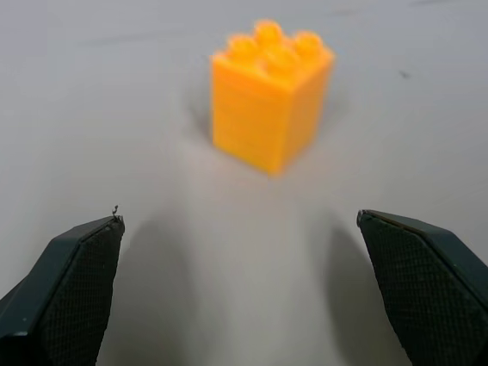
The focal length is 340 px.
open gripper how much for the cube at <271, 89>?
about 4.1 cm
